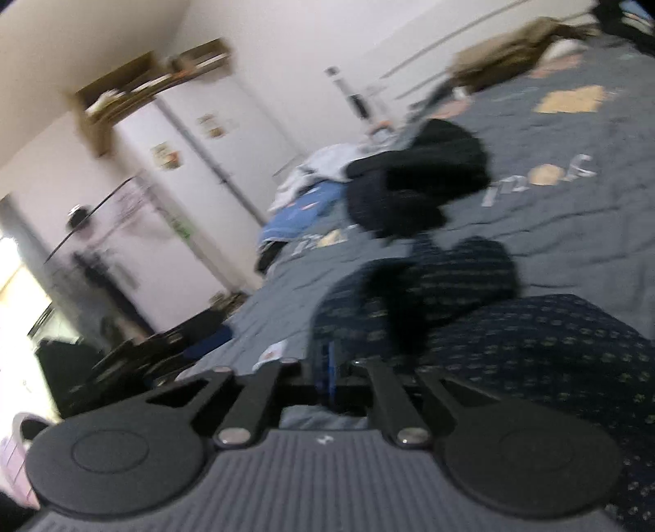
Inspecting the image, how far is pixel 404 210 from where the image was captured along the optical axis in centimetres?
47.5

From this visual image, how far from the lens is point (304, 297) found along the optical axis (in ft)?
2.011

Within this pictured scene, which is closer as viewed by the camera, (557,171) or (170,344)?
(170,344)

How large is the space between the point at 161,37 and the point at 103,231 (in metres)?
1.853

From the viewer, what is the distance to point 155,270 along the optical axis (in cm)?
214.4

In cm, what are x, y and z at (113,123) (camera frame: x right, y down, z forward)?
(-147.7, -106.5, 155.3)

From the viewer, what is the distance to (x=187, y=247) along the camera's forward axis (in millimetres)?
2281

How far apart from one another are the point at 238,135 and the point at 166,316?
1534mm

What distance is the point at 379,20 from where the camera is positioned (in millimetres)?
1286

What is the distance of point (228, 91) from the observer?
211.8cm

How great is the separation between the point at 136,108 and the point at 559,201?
2.429 meters

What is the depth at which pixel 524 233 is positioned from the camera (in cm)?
31.9

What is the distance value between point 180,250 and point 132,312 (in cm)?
65.5

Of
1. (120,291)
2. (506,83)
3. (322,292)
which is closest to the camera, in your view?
(322,292)

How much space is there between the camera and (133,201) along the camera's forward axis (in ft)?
6.386

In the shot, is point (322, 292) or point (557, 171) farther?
point (322, 292)

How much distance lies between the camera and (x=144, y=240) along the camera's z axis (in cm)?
209.3

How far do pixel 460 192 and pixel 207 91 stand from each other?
234.1cm

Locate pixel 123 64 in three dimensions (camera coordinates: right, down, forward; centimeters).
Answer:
(-150.5, -157.6, 148.3)

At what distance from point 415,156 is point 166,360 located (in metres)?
0.492

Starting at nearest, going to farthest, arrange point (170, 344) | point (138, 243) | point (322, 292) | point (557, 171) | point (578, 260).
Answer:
point (170, 344)
point (578, 260)
point (557, 171)
point (322, 292)
point (138, 243)

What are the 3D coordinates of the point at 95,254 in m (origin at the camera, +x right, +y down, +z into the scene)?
(-1.580, -0.147, 1.675)

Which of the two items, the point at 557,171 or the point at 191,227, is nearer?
the point at 557,171
